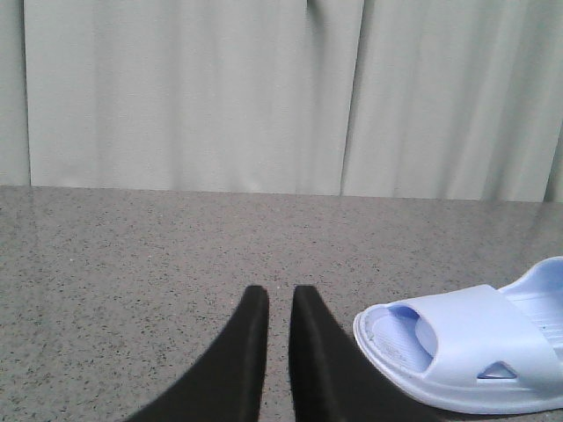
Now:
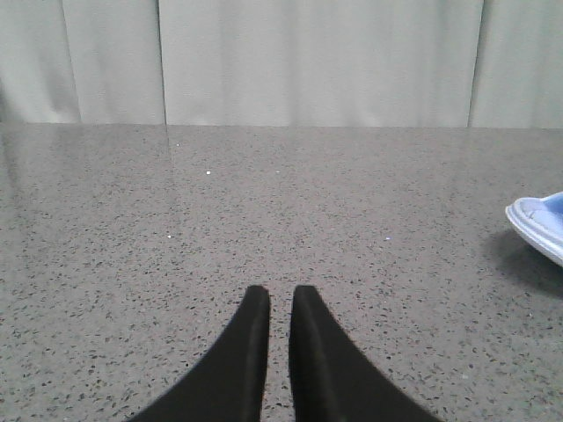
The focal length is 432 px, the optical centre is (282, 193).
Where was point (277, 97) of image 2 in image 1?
[158, 160]
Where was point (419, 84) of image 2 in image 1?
[297, 155]
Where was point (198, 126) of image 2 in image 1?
[68, 188]
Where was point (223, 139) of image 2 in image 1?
[95, 208]
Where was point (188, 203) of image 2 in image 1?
[42, 307]
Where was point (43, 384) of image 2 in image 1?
out of view
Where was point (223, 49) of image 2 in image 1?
[98, 112]
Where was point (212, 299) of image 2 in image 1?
out of view
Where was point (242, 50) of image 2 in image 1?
[120, 114]
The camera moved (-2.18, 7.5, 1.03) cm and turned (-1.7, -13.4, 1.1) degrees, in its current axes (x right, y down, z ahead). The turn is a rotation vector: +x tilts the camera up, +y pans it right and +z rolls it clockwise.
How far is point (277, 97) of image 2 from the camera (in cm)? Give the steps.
In image 1: (158, 160)
Lens distortion: small
Without the rotation = (158, 160) rotated by (1.7, 13.4, -1.1) degrees = (261, 150)
Shift in y = 150 - 97 = 53 px
Pixels from centre = 150 - 193 = -43 px
Depth = (focal length · move down - pixels from centre · move ahead) / shift = (432 · 7.5 - (-43) · 1.03) / 53 = (3240 - (-44.29)) / 53 = 3284.29 / 53 = 62.0 cm
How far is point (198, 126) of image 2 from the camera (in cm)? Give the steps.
In image 1: (68, 188)
Lens distortion: small
Without the rotation = (68, 188) rotated by (1.7, 13.4, -1.1) degrees = (182, 179)
Shift in y = 179 - 126 = 53 px
Pixels from centre = 179 - 193 = -14 px
Depth = (focal length · move down - pixels from centre · move ahead) / shift = (432 · 7.5 - (-14) · 1.03) / 53 = (3240 - (-14.42)) / 53 = 3254.42 / 53 = 61.4 cm
